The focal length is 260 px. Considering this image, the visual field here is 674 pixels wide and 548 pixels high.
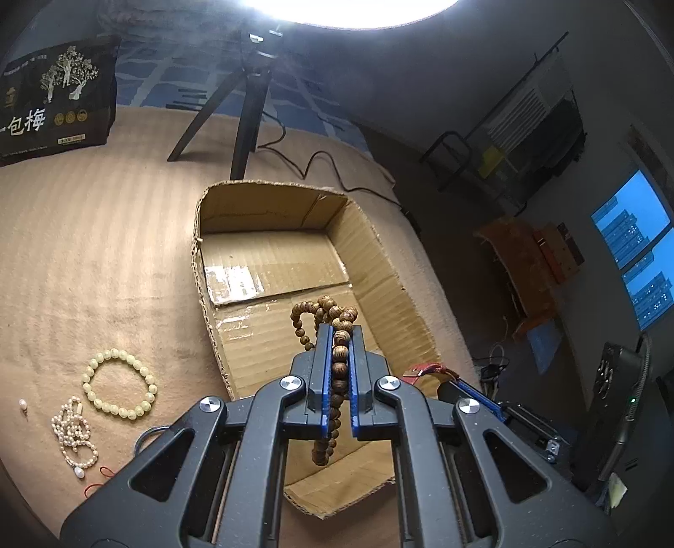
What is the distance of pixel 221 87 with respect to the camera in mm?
211

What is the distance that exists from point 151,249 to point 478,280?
4.640 ft

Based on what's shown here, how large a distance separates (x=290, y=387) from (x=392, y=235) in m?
0.36

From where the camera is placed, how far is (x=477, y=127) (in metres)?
1.38

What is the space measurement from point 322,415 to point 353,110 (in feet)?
5.88

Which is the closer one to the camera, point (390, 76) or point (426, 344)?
point (426, 344)

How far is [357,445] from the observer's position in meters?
0.19

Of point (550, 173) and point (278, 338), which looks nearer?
point (278, 338)

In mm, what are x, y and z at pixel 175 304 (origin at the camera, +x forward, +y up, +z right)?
(186, -33, -137)

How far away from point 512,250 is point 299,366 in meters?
1.60

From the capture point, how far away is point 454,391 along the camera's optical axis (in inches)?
6.60

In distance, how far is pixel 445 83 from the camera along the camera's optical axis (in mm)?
1348

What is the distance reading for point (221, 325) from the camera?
0.19 m

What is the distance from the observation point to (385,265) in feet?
0.86

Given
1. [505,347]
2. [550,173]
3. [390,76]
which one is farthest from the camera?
[550,173]

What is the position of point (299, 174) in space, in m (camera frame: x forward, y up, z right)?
(0.369, 0.136, -0.057)

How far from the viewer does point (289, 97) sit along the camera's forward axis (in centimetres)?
56.9

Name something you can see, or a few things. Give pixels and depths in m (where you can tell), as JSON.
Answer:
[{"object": "pearl string", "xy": [74, 434]}, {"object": "brown wooden bead string", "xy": [339, 358]}, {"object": "pale green bead bracelet", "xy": [120, 384]}, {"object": "black bag", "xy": [55, 101]}, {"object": "tripod", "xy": [244, 110], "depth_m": 0.220}, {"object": "open cardboard box", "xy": [371, 253], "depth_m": 0.275}]
